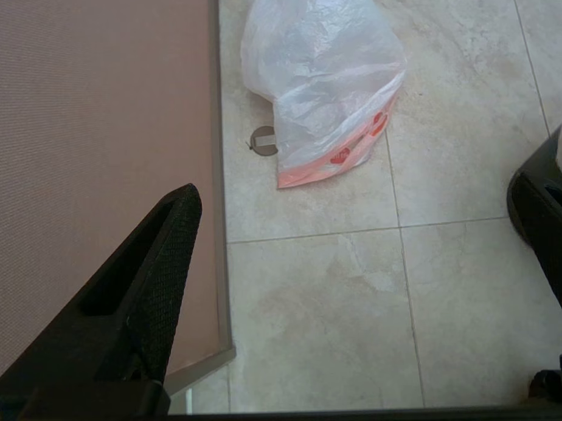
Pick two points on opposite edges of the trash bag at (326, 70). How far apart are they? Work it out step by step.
Physical size ≈ 26.4 cm
Opposite edges: (256, 93), (401, 46)
Apparent size = sqrt((401 - 256)^2 + (93 - 46)^2) = 152 px
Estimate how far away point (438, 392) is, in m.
0.618
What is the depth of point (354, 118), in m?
0.672
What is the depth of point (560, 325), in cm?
65.2
